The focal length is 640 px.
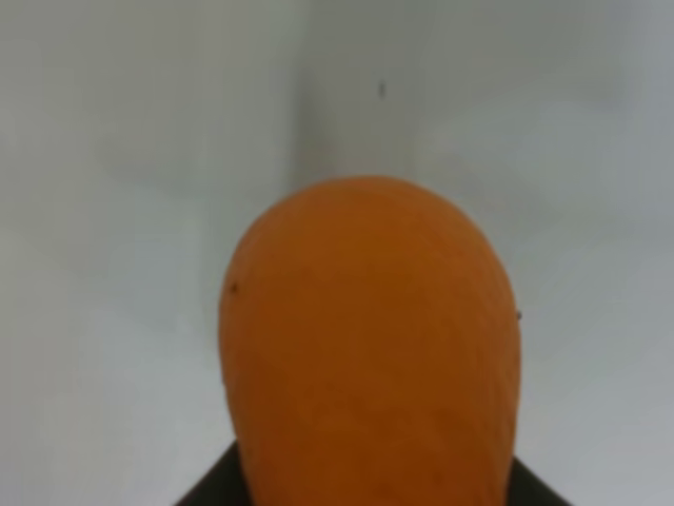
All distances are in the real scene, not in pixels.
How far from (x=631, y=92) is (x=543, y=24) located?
0.094ft

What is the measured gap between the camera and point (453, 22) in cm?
16.4

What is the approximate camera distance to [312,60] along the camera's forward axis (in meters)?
0.17

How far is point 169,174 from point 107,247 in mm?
29

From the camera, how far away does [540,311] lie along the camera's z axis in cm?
18.2

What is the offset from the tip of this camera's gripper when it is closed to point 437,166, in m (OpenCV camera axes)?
(0.024, -0.054, 0.053)

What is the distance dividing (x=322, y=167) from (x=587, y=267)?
0.08m

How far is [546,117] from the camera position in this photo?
168 millimetres

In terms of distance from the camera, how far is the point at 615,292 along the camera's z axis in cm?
18.0

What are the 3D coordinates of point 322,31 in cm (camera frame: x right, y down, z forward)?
(-0.4, -5.7, 16.6)

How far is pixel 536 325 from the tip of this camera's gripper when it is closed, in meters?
0.08

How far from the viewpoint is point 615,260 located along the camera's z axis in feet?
0.58

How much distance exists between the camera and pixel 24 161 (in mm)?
182

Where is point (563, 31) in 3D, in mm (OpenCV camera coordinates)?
(56, -56, 162)

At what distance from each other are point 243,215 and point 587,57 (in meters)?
0.10

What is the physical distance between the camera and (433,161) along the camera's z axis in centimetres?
17.3

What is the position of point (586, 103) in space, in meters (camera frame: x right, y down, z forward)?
(0.064, -0.039, 0.167)

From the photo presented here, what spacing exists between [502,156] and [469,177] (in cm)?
1.0

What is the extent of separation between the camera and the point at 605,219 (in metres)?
0.17

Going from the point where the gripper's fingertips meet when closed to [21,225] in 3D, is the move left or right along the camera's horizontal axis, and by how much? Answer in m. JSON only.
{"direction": "left", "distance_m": 0.094}

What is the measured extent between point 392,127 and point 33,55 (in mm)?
98
